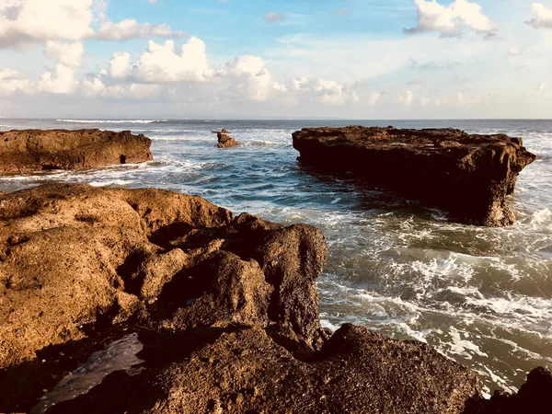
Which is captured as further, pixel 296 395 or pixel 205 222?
pixel 205 222

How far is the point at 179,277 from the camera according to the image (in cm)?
577

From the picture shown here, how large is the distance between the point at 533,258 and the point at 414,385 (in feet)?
32.0

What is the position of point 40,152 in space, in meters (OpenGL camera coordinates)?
(-16.99, 3.94, -27.28)

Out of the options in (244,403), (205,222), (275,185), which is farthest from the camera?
(275,185)

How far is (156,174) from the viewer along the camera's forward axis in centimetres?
2612

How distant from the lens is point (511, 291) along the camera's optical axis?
930cm

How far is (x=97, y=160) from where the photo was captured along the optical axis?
2909 cm

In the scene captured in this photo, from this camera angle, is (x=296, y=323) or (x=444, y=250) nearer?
(x=296, y=323)

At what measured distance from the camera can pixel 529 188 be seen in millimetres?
21531

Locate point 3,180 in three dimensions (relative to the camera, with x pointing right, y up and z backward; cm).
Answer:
(-1650, 159, -2292)

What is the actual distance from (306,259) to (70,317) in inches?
144

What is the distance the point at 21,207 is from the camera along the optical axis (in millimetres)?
6863

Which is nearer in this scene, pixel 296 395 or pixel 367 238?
pixel 296 395

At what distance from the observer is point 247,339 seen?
12.7ft

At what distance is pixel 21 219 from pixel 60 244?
1.29 m

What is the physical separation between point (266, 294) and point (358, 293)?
386 cm

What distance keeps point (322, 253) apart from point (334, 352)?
9.52 ft

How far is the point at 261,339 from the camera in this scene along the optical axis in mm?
3889

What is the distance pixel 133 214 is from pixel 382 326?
5540 millimetres

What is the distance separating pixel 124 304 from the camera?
5.10m

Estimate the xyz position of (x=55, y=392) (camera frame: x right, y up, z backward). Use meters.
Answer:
(-2.01, -1.69, -3.46)

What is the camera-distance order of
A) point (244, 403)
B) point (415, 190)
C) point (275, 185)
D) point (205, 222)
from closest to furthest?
point (244, 403), point (205, 222), point (415, 190), point (275, 185)
